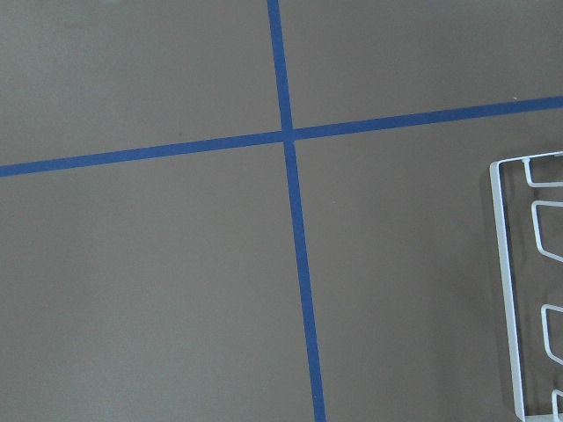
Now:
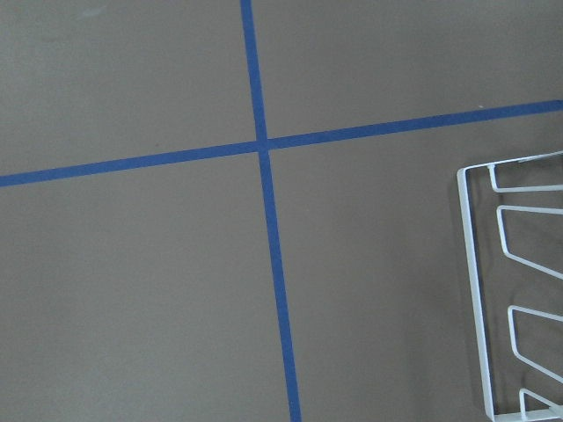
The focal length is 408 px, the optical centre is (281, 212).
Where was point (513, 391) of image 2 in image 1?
[545, 392]
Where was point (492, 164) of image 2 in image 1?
[527, 158]
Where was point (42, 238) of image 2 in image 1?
[63, 227]
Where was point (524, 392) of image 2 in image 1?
[557, 394]
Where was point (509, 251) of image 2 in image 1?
[544, 248]
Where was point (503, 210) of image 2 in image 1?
[538, 206]
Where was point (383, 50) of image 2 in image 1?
[414, 38]
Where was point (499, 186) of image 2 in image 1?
[534, 181]
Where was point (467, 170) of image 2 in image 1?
[501, 164]
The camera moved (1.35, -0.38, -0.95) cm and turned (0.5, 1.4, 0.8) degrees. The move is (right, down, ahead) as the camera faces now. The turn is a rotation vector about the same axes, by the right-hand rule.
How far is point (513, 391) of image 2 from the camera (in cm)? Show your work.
Same point in image 1: (545, 392)
Lens distortion: small
Corrected for the turn = (545, 392) rotated by (-0.5, -1.4, -0.8) degrees = (535, 390)
Disparity in x = 535 - 513 = 22 px
Pixels from centre = 535 - 281 = 254 px
Depth = (focal length * move right - pixels from centre * move ahead) / disparity = (408 * 1.35 - 254 * (-0.95)) / 22 = (550.8 - (-241.3)) / 22 = 792.1 / 22 = 36.0 cm
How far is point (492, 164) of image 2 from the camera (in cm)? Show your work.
Same point in image 1: (527, 158)
Lens distortion: small
Corrected for the turn = (527, 158) rotated by (-0.5, -1.4, -0.8) degrees = (513, 159)
Disparity in x = 513 - 492 = 21 px
Pixels from centre = 513 - 281 = 232 px
Depth = (focal length * move right - pixels from centre * move ahead) / disparity = (408 * 1.35 - 232 * (-0.95)) / 21 = (550.8 - (-220.4)) / 21 = 771.2 / 21 = 36.7 cm
